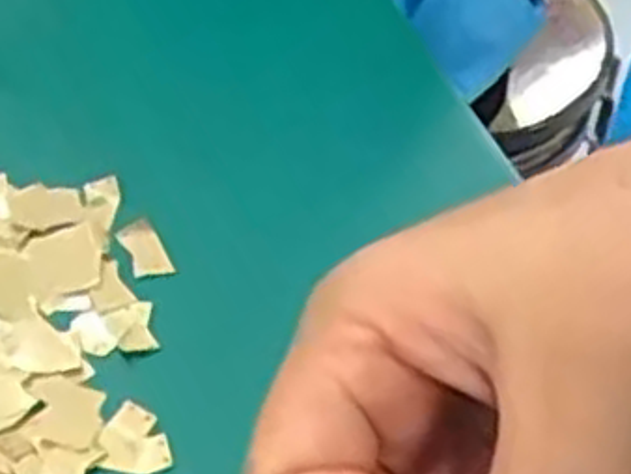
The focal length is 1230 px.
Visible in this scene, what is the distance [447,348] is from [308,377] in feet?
0.085

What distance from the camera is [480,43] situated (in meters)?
0.690

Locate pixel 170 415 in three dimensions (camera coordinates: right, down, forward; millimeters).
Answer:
(-36, 44, 302)

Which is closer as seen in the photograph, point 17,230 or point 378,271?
point 378,271

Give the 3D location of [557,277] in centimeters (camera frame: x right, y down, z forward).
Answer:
(4.2, 0.7, 22.4)

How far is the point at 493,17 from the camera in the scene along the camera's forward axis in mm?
686

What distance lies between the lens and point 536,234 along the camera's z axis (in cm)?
23.2

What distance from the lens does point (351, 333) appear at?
0.231 m

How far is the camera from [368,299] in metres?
0.233

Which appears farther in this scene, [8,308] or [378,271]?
[8,308]

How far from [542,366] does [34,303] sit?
159mm

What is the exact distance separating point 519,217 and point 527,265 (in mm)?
14

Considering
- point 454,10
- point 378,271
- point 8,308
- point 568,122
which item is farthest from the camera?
point 568,122

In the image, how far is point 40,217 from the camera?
344 millimetres

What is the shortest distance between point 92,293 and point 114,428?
1.82 inches

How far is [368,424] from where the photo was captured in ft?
0.760

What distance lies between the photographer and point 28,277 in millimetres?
330

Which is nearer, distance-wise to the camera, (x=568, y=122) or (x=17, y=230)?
(x=17, y=230)

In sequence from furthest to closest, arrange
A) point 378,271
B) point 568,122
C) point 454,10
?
point 568,122, point 454,10, point 378,271

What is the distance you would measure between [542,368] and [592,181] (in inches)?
1.79

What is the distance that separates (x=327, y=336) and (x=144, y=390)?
9.0 centimetres

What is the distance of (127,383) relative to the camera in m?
0.308

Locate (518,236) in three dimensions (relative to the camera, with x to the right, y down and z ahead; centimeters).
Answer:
(3.7, 0.0, 23.3)
